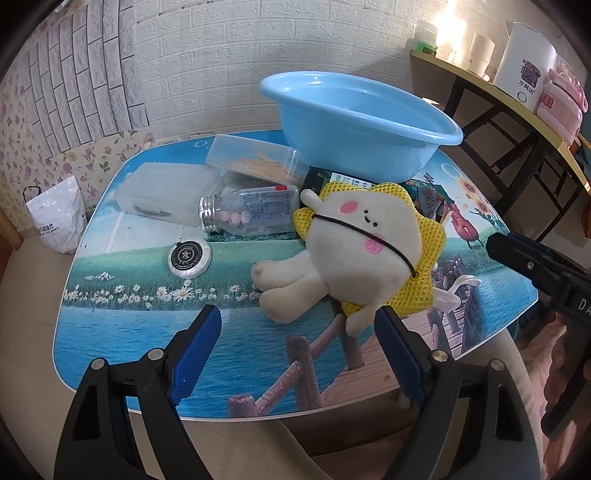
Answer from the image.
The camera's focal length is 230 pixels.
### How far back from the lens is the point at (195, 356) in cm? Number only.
7.9

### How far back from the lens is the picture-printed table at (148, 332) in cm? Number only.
13.3

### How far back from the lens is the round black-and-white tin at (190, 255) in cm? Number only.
16.9

